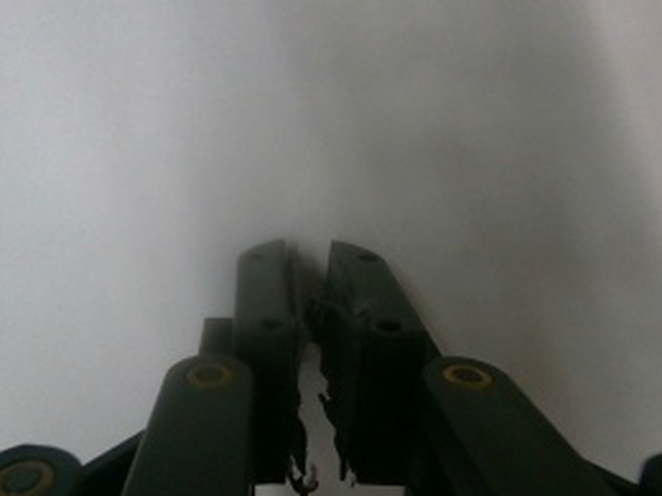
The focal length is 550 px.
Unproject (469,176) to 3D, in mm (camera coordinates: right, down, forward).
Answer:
(27, -14, 115)

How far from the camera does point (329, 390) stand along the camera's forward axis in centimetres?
9.0

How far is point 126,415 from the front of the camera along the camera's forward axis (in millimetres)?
109

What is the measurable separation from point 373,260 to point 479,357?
1.49 inches

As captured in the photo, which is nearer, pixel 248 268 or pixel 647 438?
pixel 248 268

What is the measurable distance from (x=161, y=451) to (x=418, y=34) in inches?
3.58

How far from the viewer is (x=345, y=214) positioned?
11.3cm

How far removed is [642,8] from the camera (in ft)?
0.385

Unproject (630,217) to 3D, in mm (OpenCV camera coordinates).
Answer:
(59, -6, 120)

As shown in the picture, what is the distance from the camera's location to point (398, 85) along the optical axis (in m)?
0.112

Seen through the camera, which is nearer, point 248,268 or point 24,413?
point 248,268

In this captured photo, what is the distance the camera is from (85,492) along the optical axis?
2.29 inches

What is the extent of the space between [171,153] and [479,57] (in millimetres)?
63

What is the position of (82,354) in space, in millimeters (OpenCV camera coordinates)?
(-51, 22, 107)

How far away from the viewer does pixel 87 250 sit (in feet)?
0.349

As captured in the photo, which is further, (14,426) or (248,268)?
(14,426)

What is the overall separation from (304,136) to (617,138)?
6.2 centimetres

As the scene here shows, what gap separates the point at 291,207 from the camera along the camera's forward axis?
0.111 m

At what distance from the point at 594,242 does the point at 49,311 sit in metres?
0.111

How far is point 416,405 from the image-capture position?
0.076m
